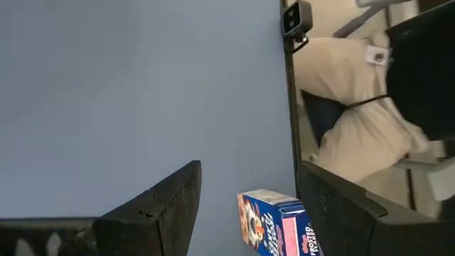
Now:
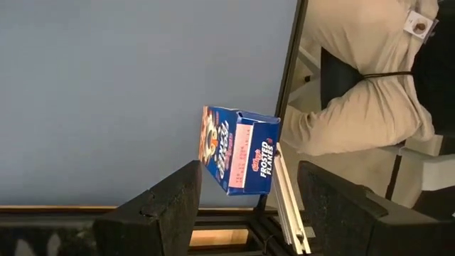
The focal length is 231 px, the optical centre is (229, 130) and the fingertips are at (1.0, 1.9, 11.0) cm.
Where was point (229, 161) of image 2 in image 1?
[282, 249]
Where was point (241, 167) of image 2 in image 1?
[294, 253]
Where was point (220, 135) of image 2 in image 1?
[264, 224]
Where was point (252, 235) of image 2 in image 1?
out of view
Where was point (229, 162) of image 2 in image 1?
[283, 250]
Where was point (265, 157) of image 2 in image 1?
[310, 239]
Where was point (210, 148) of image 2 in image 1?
[256, 234]
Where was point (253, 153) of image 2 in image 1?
[301, 239]
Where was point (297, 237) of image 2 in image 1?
out of view
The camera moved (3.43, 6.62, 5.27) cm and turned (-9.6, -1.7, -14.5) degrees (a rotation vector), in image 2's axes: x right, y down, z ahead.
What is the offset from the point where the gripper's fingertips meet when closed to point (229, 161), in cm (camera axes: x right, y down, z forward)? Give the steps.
Same point in image 1: (282, 249)
Lens distortion: small
With the camera's turn undone = (282, 249) rotated by (9.6, 1.7, 14.5) degrees = (260, 214)
Parallax in y = 214 − 161 = 53 px
Pixels from centre = 214 − 130 = 84 px
Depth = (focal length × move down − pixels from centre × move ahead) ÷ parallax = (231 × 6.62 − 84 × 5.27) ÷ 53 = (1529.22 − 442.68) ÷ 53 = 1086.54 ÷ 53 = 20.5 cm
Right of the camera = (x − centre x) × depth ÷ focal length = (229 − 229) × 20.5 ÷ 231 = 0.0 cm
Down from the camera = (y − centre y) × depth ÷ focal length = (161 − 130) × 20.5 ÷ 231 = 2.8 cm
Offset = (right, down, depth) − fingertips = (0.0, 2.8, 20.5) − (1.0, 1.9, 11.0) = (-1.0, 0.9, 9.5) cm
Would closing now pinch that exact spot? no
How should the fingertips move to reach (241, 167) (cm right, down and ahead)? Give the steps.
Same point in image 1: (294, 253)
Lens distortion: small
With the camera's turn undone = (294, 253) rotated by (9.6, 1.7, 14.5) degrees = (270, 220)
Parallax in y = 220 − 167 = 53 px
Pixels from centre = 220 − 130 = 90 px
Depth = (focal length × move down − pixels from centre × move ahead) ÷ parallax = (231 × 6.62 − 90 × 5.27) ÷ 53 = (1529.22 − 474.3) ÷ 53 = 1054.92 ÷ 53 = 19.9 cm
Right of the camera = (x − centre x) × depth ÷ focal length = (241 − 229) × 19.9 ÷ 231 = 1.0 cm
Down from the camera = (y − centre y) × depth ÷ focal length = (167 − 130) × 19.9 ÷ 231 = 3.2 cm
Offset = (right, down, depth) − fingertips = (1.0, 3.2, 19.9) − (1.0, 1.9, 11.0) = (0.0, 1.3, 8.9) cm
Would closing now pinch that exact spot? no
